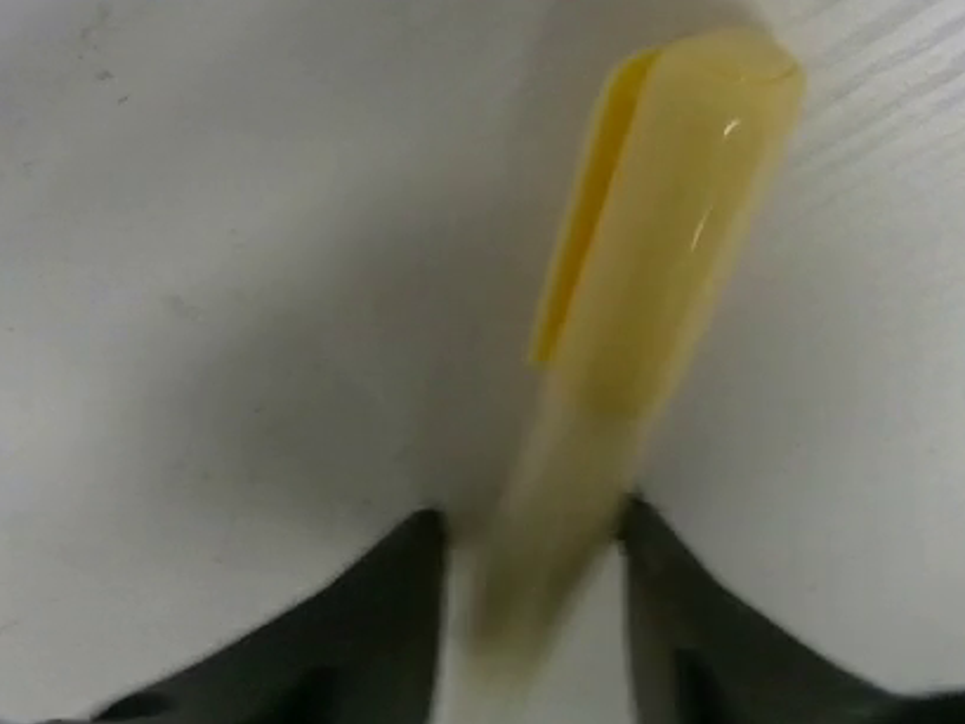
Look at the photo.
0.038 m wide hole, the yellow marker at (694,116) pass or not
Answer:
Yep.
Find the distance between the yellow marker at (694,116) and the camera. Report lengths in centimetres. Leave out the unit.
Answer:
9.5
